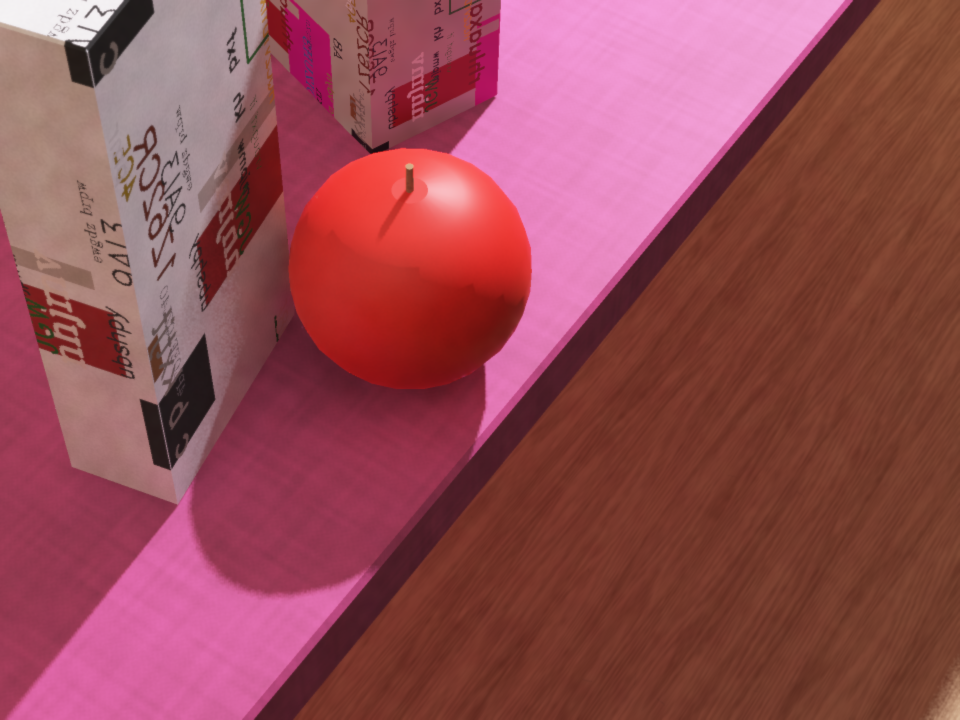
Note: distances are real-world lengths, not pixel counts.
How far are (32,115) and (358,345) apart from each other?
0.14m

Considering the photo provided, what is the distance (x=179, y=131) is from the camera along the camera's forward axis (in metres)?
0.46

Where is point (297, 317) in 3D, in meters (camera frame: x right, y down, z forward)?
(-0.062, -0.015, 0.592)

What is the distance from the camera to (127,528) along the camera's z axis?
21.15 inches

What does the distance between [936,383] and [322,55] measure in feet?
3.58

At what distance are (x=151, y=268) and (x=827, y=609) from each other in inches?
42.49

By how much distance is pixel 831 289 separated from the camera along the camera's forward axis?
65.97 inches

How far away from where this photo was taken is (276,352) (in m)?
0.58

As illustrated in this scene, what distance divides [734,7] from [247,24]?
0.28 m

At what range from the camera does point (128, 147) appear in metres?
0.43

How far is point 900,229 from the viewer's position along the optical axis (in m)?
1.73

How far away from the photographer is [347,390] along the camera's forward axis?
22.56 inches

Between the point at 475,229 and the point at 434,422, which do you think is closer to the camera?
the point at 475,229

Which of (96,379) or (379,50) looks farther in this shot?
(379,50)

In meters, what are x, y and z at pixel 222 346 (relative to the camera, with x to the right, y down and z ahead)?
(-0.080, -0.004, 0.537)

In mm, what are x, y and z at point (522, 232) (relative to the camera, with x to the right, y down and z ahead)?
(13, -40, 549)

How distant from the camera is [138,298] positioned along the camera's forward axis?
1.531 feet

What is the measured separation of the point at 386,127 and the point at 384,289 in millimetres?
130

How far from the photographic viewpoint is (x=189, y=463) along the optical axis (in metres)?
0.54

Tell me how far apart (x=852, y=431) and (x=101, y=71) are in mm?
1244

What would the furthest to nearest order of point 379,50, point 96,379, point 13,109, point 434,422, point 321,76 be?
point 321,76 > point 379,50 > point 434,422 > point 96,379 > point 13,109

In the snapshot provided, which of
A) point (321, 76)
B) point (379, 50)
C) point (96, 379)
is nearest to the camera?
point (96, 379)
